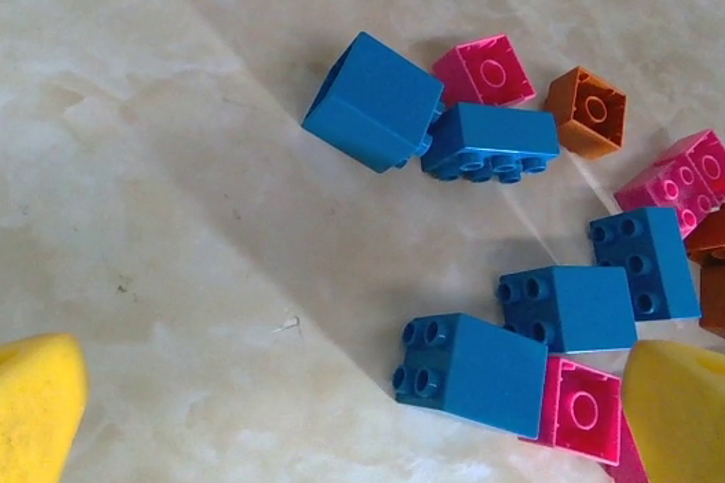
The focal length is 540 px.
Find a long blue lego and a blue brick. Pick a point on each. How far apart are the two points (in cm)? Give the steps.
Long blue lego: at (376, 108), depth ≈ 19.3 cm
Blue brick: at (574, 308), depth ≈ 20.0 cm
Offset in the image plane ≈ 10.4 cm
Depth offset = 20.0 - 19.3 = 0.7 cm
Distance = sqrt(offset in the image plane^2 + depth offset^2) = sqrt(10.4^2 + 0.7^2) = 10.4 cm
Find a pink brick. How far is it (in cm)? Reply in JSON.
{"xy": [483, 70], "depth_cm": 23.8}
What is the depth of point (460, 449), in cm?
20.0
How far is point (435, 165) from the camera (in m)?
0.222
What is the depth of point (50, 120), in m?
0.178
